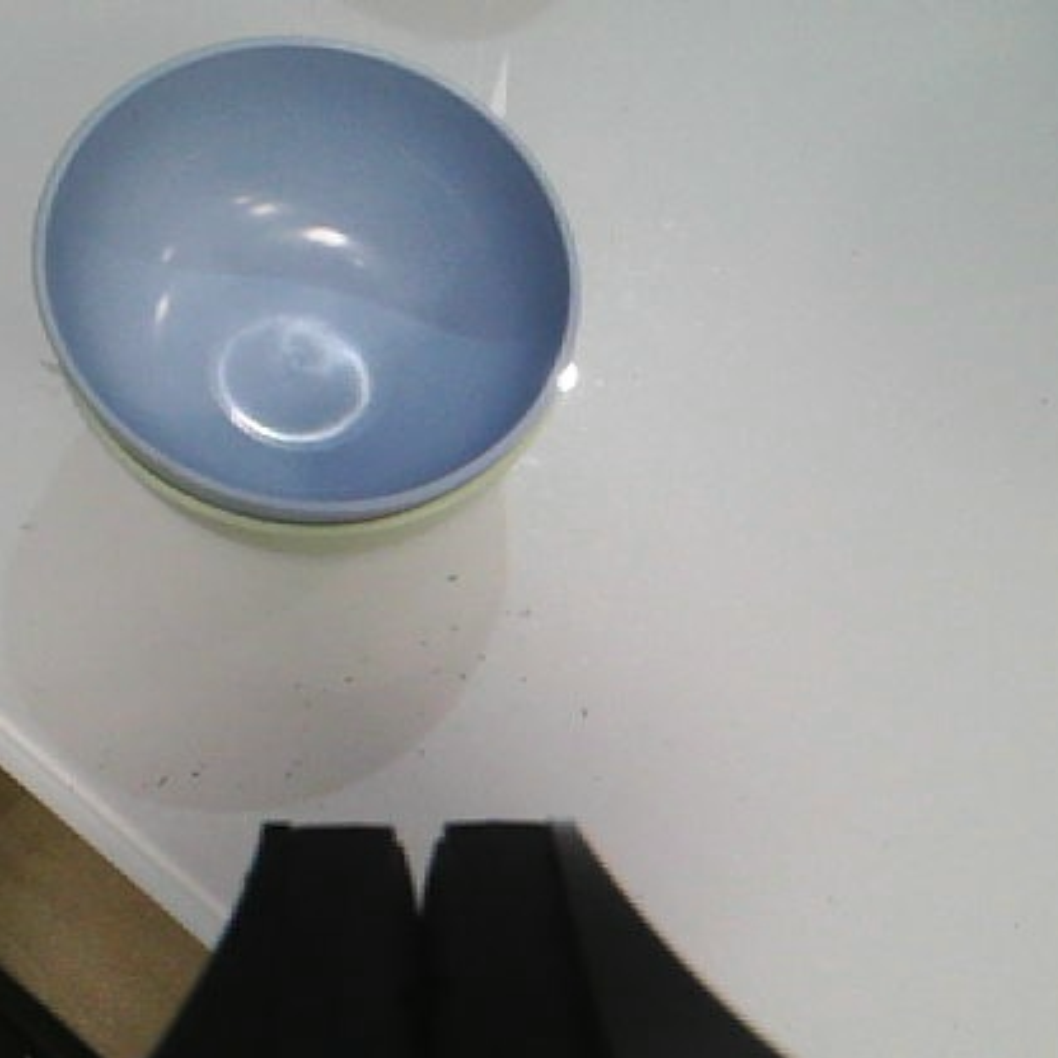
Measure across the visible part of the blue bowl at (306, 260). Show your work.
Physical size ≈ 13.3 cm
Opposite edges: (36, 282), (573, 282)
Size in the image = 573 − 36 = 537 px
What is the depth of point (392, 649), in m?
0.349
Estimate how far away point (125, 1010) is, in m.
0.967
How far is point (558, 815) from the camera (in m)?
0.333
